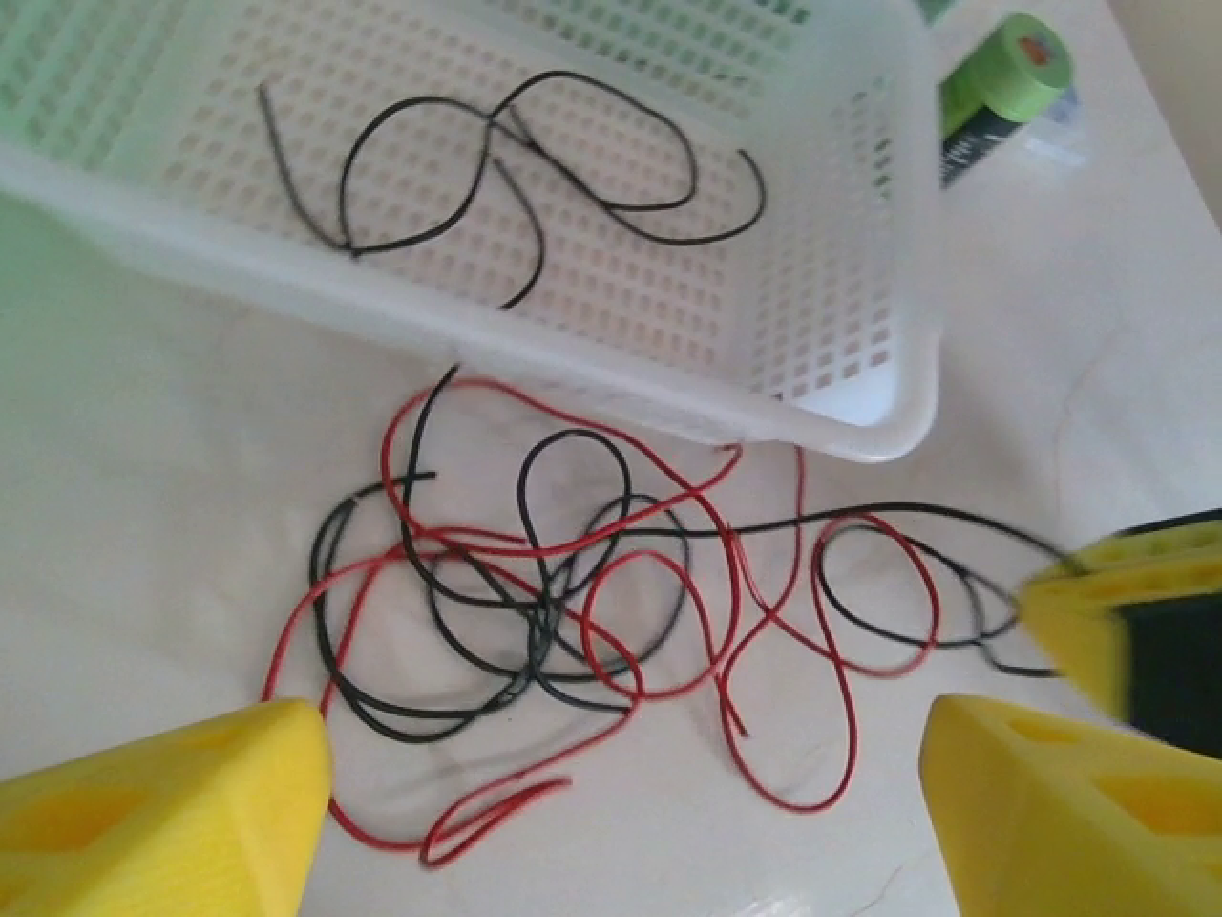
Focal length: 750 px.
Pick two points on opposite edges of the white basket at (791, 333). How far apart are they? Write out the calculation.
Physical size: about 31.6 cm
Edge pixels: (84, 230), (938, 230)
Size in pixels = 938 - 84 = 854 px
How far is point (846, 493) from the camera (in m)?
0.38
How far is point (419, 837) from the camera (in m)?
0.27
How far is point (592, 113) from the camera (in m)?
0.39
